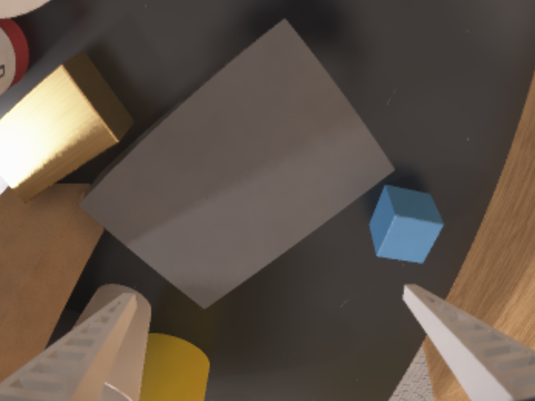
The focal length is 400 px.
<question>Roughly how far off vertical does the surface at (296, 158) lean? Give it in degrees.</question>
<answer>77</answer>
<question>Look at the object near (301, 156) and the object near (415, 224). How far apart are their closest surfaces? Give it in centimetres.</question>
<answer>0.5</answer>
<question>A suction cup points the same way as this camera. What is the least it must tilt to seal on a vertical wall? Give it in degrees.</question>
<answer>55</answer>
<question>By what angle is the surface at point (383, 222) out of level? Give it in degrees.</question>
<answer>89</answer>
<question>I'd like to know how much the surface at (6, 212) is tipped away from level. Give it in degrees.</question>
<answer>90</answer>
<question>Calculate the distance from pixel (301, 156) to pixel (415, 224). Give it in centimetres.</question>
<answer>7.7</answer>
